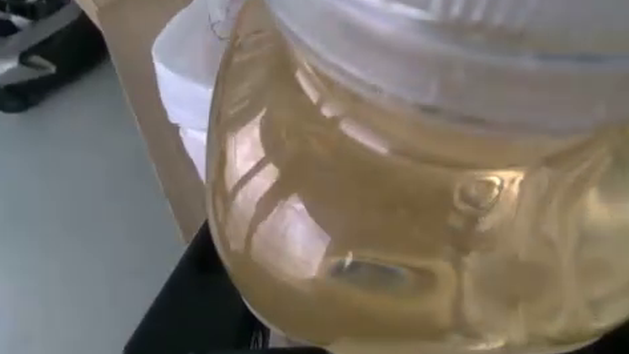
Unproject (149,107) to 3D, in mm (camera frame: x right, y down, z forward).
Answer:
(-209, -90, 573)

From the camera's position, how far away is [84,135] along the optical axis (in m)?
1.654

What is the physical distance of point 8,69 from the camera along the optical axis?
1.609 m

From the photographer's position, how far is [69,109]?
1744mm

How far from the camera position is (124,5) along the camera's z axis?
72.8 cm

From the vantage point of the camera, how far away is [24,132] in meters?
1.734

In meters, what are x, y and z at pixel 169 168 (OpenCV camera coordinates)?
(-0.161, -0.011, 0.505)

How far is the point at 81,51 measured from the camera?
1.686 metres

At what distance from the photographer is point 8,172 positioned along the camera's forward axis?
1.632 m

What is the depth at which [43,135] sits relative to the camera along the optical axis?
5.576 ft

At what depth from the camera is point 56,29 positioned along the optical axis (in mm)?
1620
